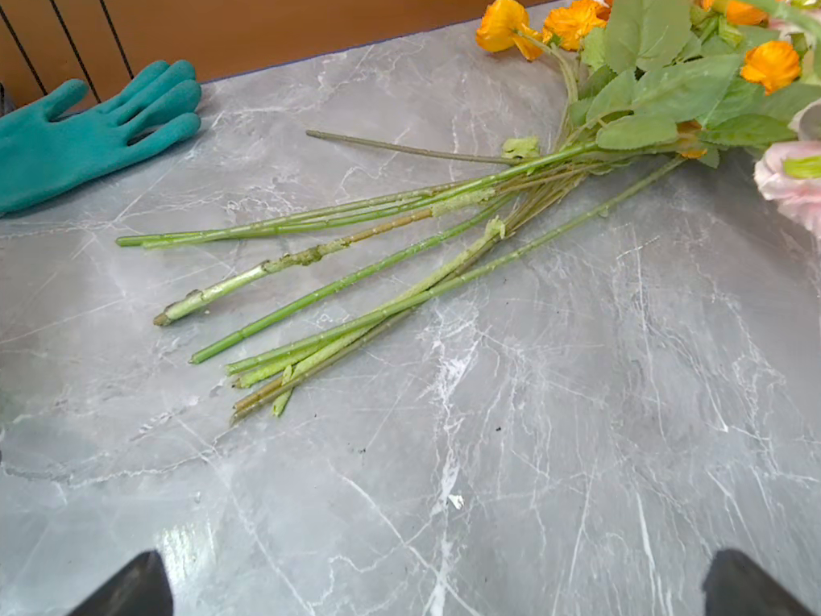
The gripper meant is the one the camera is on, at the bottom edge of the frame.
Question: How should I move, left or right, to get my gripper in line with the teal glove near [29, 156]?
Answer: left

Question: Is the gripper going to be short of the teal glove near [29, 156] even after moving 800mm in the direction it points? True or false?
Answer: false

